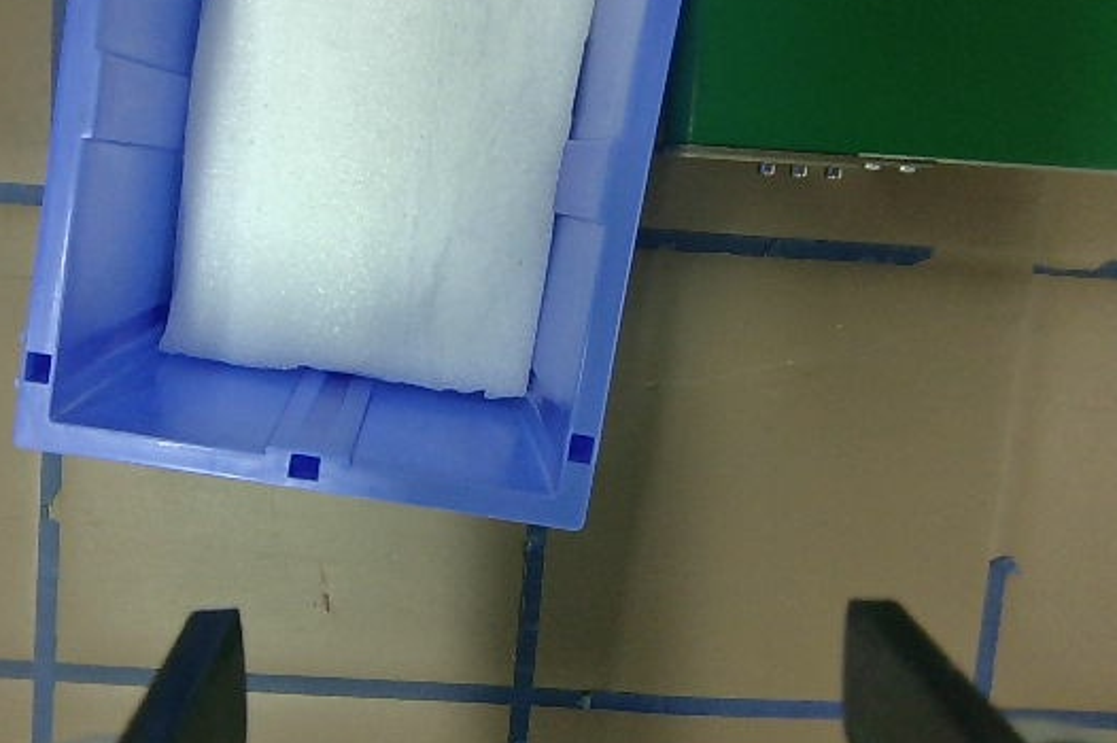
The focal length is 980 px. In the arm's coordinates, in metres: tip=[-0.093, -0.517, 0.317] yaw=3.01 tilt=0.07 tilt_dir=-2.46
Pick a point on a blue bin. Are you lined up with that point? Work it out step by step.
Blue bin: at (102, 395)
Where the gripper would land: (463, 362)
Gap right in the picture ≈ -0.139 m
Gap up in the picture ≈ 0.002 m
Picture right, in the arm's axes = (cos(yaw), sin(yaw)) = (cos(3.01), sin(3.01)) = (-0.991, 0.131)
Picture up, in the arm's axes = (-sin(yaw), cos(yaw)) = (-0.131, -0.991)
Move = gap right × picture right + gap up × picture up = -0.139 × (-0.991, 0.131) + 0.002 × (-0.131, -0.991) = (0.137, -0.020) m
Target = tip + move = (-0.093, -0.517) + (0.137, -0.020) = (0.044, -0.537) m
Length of the move = √(0.137² + (-0.020)²) = 0.138 m
Lined up (within 0.02 m)? 0.138 ≥ 0.02, so no
